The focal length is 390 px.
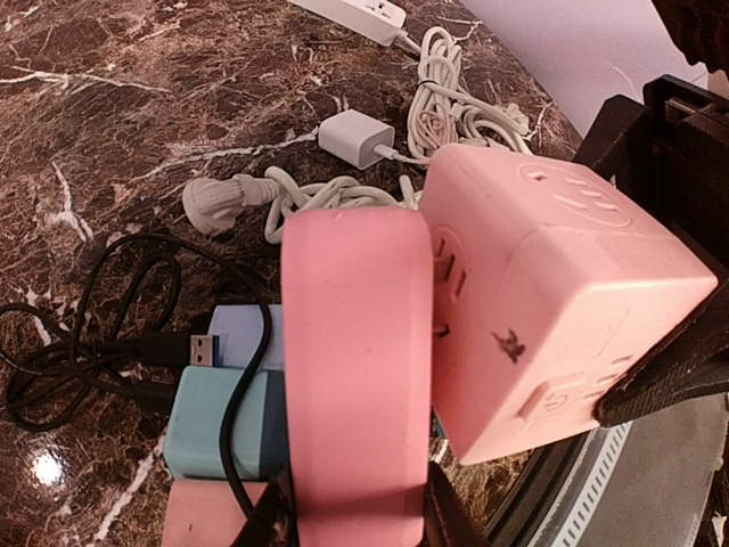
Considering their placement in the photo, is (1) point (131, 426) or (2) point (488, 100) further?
(2) point (488, 100)

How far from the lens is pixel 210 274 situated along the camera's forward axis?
9.28 inches

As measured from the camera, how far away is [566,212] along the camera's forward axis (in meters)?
0.069

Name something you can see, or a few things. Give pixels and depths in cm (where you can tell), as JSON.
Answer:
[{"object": "flat pink strip", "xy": [355, 376], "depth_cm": 7.5}, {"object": "black cable", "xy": [148, 348]}, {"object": "cube", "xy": [547, 296], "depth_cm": 5.7}]

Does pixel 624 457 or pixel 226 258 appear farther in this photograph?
pixel 624 457

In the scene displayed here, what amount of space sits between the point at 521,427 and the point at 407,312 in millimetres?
37

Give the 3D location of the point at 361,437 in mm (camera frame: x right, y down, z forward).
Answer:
(1, 33, 76)

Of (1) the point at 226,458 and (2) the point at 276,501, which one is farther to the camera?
(1) the point at 226,458

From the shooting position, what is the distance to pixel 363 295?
0.075 metres

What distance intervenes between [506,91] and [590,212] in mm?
481

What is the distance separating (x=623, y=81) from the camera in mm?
477

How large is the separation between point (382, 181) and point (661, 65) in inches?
20.94

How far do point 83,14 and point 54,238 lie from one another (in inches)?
9.27

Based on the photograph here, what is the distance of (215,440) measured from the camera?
115 millimetres

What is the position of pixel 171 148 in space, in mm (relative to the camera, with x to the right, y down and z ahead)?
(-131, -90, 250)

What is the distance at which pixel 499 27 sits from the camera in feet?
1.787

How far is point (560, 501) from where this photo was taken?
287mm

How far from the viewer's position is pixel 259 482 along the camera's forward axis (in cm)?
11.0
